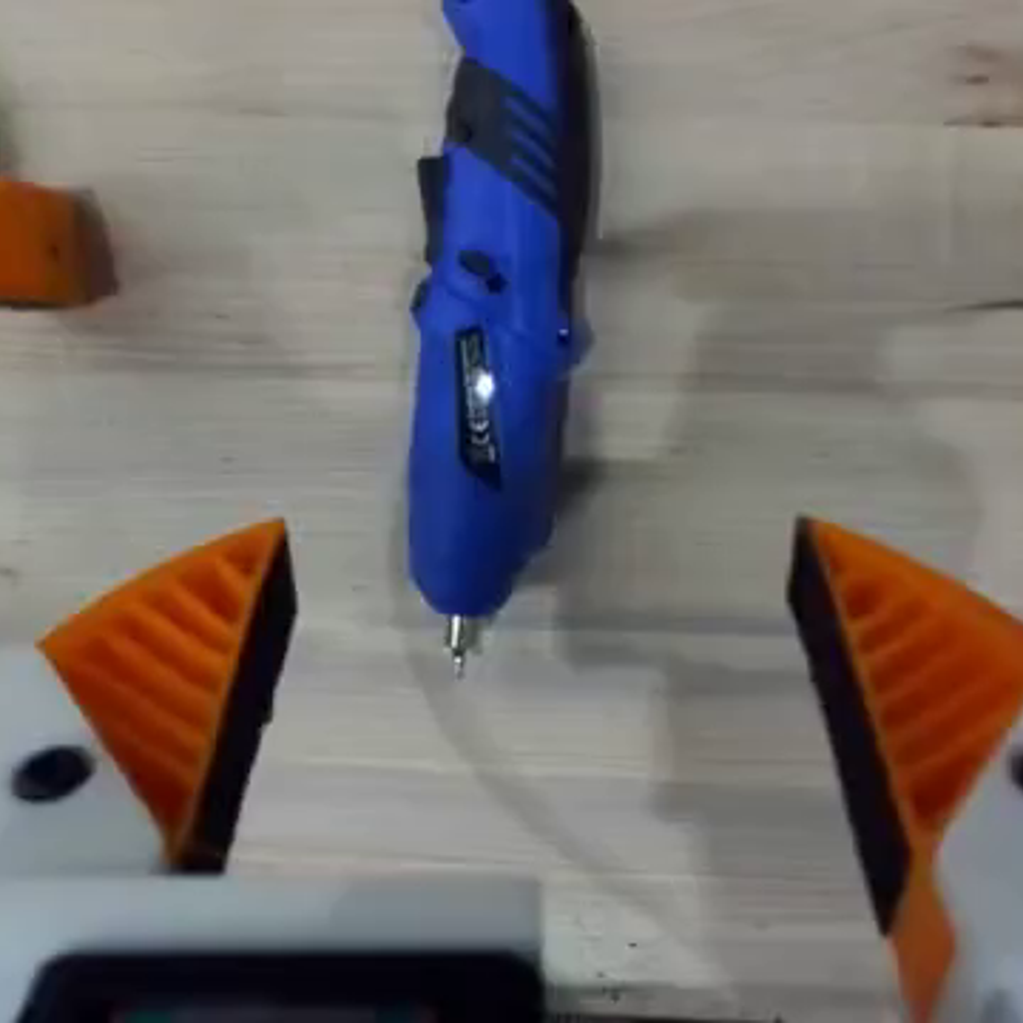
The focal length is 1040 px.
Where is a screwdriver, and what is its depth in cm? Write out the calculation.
Position in the image: (498, 285)
Edges: (417, 331), (582, 338)
Span in the image = √((582 − 417)² + (338 − 331)²) = 165 px
Physical span ≈ 5.3 cm
Distance from the camera = focal length × physical span ÷ span in the image = 1040 × 5.3 ÷ 165 = 33.4 cm
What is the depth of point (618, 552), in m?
0.378
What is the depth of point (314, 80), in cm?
35.7
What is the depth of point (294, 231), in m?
0.365
